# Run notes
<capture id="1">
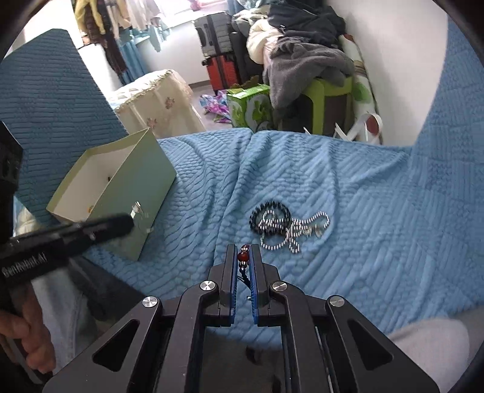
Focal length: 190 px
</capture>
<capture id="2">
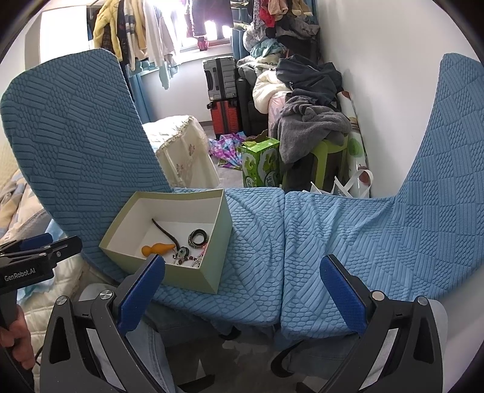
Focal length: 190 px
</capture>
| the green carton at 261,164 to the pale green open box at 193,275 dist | 72 centimetres |
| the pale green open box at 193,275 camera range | 26 centimetres |
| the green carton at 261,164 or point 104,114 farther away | The green carton at 261,164 |
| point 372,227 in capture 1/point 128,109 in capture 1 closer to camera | Point 372,227 in capture 1 |
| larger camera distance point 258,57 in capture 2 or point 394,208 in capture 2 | Point 258,57 in capture 2 |
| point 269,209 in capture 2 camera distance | 46 centimetres |
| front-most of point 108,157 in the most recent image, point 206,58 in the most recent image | Point 108,157 in the most recent image |
